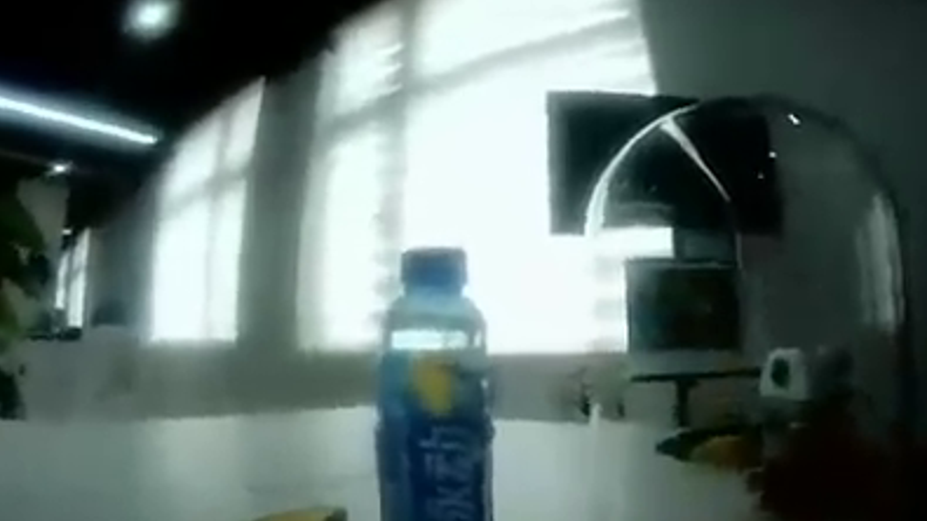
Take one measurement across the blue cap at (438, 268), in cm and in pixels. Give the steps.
True size ≈ 3.7 cm
Edge pixels: (402, 268), (465, 268)
Size in the image = 465 − 402 = 63 px
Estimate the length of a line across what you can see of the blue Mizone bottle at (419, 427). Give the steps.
True size ≈ 6.4 cm
Edge pixels: (377, 428), (490, 426)
Size in the image = √((490 − 377)² + (428 − 426)²) = 113 px
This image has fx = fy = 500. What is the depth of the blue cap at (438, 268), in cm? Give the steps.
Depth = focal length × true size ÷ size in the image = 500 × 3.7 ÷ 63 = 29.4 cm
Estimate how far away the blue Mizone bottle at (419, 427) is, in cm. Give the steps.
Depth = focal length × true size ÷ size in the image = 500 × 6.4 ÷ 113 = 28.3 cm
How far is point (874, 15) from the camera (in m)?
1.076
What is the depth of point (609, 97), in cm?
122.1
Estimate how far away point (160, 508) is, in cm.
39.8
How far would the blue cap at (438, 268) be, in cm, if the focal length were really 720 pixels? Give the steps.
Depth = focal length × true size ÷ size in the image = 720 × 3.7 ÷ 63 = 42.3 cm
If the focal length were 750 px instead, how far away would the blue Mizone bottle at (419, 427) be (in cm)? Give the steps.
Depth = focal length × true size ÷ size in the image = 750 × 6.4 ÷ 113 = 42.5 cm
